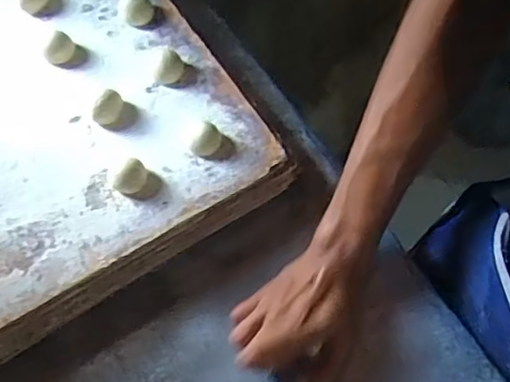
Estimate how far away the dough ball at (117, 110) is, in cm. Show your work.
Edge pixels: (97, 98), (131, 126)
Actual span ~ 4.1 cm
Span in the image = sqrt((131 - 97)**2 + (126 - 98)**2) = 44 px
Focal length ~ 580 px
Distance = focal length * actual span / span in the image = 580 * 4.1 / 44 = 54.0 cm
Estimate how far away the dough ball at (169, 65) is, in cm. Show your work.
Edge pixels: (169, 48), (169, 87)
Actual span ~ 3.7 cm
Span in the image = 87 - 48 = 39 px
Distance = focal length * actual span / span in the image = 580 * 3.7 / 39 = 55.0 cm
